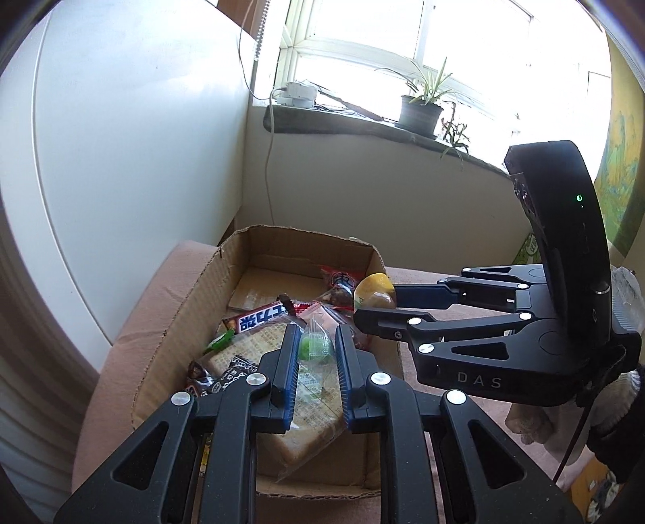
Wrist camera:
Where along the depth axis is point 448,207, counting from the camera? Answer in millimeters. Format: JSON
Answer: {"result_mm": 742}
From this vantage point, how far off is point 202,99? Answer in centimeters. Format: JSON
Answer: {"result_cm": 31}
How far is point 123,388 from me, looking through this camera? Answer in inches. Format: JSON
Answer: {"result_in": 6}
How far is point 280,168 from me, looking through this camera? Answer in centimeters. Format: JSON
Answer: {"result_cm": 67}
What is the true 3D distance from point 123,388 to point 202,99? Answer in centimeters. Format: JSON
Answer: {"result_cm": 42}
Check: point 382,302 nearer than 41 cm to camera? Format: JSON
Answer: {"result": true}
